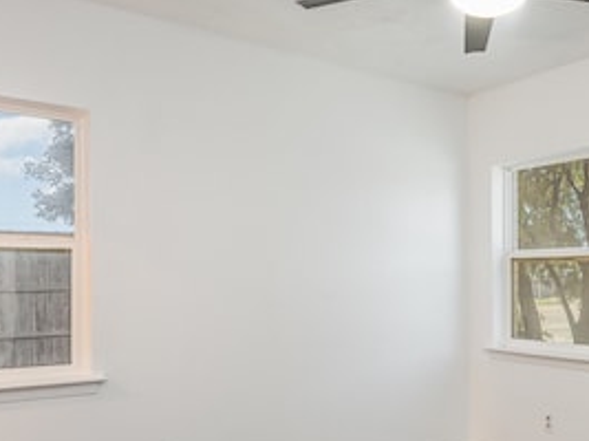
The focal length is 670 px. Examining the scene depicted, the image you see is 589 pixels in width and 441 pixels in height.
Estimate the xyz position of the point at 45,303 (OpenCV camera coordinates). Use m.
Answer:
(-1.11, 0.40, 3.41)

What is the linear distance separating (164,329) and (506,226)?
2.31 meters

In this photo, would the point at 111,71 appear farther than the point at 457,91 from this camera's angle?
No

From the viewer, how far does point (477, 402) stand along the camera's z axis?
4361 millimetres

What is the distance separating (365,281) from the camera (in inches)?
162

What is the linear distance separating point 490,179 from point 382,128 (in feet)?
2.69

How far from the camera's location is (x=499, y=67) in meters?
3.96

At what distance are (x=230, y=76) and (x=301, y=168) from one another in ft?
2.00

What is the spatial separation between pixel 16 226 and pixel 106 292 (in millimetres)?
471

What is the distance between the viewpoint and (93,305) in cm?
338

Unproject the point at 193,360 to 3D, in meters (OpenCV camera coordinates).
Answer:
(-0.49, 0.73, 3.57)

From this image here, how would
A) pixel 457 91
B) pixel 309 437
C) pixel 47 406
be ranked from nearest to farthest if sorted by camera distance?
pixel 47 406
pixel 309 437
pixel 457 91

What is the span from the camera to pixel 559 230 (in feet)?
13.1

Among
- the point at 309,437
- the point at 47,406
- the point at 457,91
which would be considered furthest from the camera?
the point at 457,91

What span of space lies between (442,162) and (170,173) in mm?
1824

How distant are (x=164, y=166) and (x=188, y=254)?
0.45m

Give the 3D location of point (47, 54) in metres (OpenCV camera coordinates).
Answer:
(-1.05, -0.72, 3.39)

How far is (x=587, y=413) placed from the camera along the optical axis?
11.6 ft

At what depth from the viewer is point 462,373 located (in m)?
4.42

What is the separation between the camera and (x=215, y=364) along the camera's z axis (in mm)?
3622

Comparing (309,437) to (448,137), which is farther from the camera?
(448,137)

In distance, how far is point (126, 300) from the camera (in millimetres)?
3449

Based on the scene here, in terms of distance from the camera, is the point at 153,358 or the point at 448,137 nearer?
the point at 153,358
